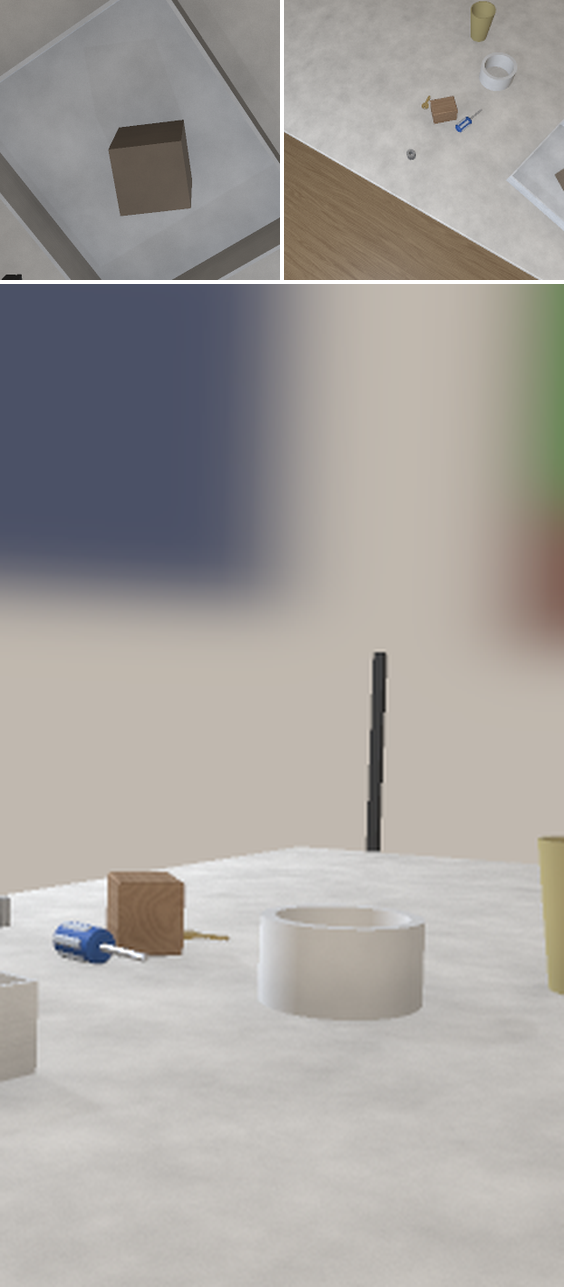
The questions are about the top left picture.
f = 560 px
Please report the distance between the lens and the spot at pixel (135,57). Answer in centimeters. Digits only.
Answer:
41
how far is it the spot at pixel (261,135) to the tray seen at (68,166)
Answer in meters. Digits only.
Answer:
0.15
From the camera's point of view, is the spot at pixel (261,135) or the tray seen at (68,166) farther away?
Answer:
tray seen at (68,166)
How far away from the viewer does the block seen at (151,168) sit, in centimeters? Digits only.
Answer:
38
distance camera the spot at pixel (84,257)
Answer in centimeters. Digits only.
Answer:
46
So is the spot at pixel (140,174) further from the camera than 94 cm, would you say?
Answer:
No.
